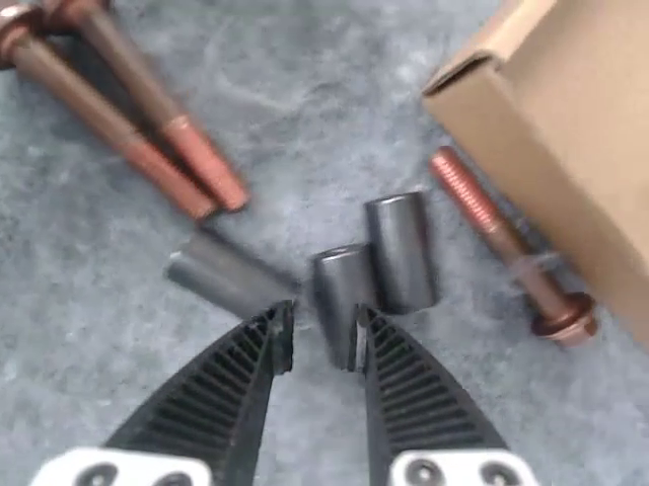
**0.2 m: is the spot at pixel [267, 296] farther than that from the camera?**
no

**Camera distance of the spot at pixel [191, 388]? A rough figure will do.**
approx. 0.09 m

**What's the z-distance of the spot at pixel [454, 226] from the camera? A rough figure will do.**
approx. 0.15 m

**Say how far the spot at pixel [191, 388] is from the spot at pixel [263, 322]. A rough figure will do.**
approx. 0.03 m

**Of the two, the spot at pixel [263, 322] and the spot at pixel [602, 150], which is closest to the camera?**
the spot at pixel [263, 322]

